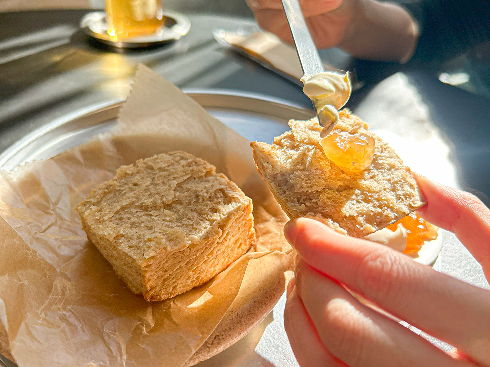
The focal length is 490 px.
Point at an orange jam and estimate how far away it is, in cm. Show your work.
Position in the image: (349, 150)
Edge pixels: (320, 144), (373, 154)
Size in pixels = sqrt((373 - 320)**2 + (154 - 144)**2) = 54 px
Actual size ~ 2.1 cm
Depth = focal length * actual size / size in pixels = 490 * 2.1 / 54 = 19.1 cm
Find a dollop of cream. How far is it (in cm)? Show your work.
Position in the image: (327, 96)
Edge pixels: (327, 71), (328, 133)
Size in pixels = sqrt((328 - 327)**2 + (133 - 71)**2) = 62 px
Actual size ~ 2.4 cm
Depth = focal length * actual size / size in pixels = 490 * 2.4 / 62 = 19.0 cm
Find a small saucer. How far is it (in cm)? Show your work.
Position in the image: (161, 36)
Edge pixels: (82, 29), (188, 30)
Size in pixels = sqrt((188 - 82)**2 + (30 - 29)**2) = 106 px
Actual size ~ 9.6 cm
Depth = focal length * actual size / size in pixels = 490 * 9.6 / 106 = 44.4 cm
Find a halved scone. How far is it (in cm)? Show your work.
Position in the image: (334, 181)
Edge pixels: (253, 152), (421, 206)
Size in pixels = sqrt((421 - 253)**2 + (206 - 152)**2) = 176 px
Actual size ~ 6.9 cm
Depth = focal length * actual size / size in pixels = 490 * 6.9 / 176 = 19.2 cm
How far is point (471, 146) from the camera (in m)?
0.320
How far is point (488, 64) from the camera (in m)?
0.355
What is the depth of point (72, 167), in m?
0.236
